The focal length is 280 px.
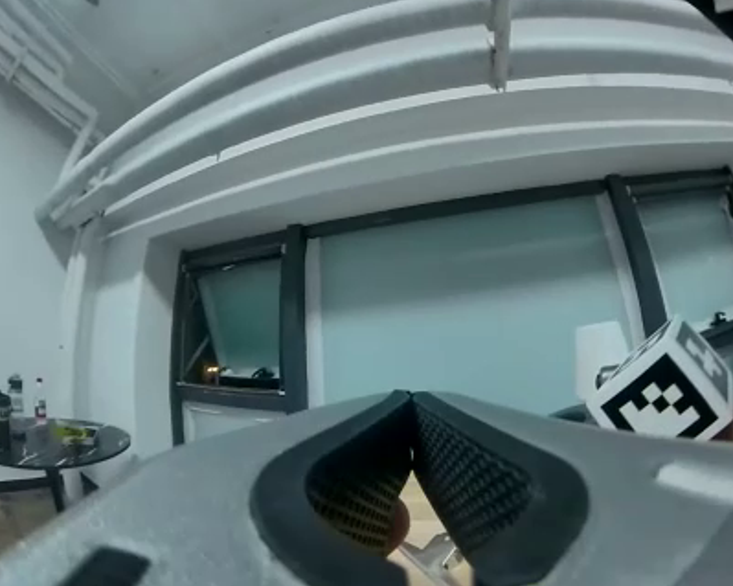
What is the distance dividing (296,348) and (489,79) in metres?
1.444

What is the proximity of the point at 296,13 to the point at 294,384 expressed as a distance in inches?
92.29

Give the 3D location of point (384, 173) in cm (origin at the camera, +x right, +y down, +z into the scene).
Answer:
(6.8, -49.8, 109.4)

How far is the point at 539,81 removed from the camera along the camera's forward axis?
78.0 centimetres

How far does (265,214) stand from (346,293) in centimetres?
57.7

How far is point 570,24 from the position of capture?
0.516 m

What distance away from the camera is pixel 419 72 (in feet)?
2.537

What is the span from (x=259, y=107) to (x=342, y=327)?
1.061 metres

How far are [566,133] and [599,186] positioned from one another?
41.5cm

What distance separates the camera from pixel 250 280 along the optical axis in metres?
1.762

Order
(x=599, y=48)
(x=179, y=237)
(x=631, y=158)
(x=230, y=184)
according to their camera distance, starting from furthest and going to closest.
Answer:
(x=179, y=237) → (x=230, y=184) → (x=631, y=158) → (x=599, y=48)

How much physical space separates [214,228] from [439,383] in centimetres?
144.6

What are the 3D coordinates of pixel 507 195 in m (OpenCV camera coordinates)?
(0.695, -0.478, 1.207)

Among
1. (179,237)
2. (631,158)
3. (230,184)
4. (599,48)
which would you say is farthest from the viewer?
(179,237)

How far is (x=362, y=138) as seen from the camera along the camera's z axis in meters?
1.115

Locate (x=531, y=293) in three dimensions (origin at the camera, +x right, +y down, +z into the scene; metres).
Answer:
(0.761, 0.014, 1.152)

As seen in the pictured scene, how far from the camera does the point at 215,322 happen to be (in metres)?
1.908

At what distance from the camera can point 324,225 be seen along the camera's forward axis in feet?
4.929

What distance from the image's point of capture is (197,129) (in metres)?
1.032

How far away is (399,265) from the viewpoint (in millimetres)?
1383

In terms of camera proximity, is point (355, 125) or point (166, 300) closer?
point (355, 125)

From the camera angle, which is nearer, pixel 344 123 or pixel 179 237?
pixel 344 123

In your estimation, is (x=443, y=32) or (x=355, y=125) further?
(x=355, y=125)
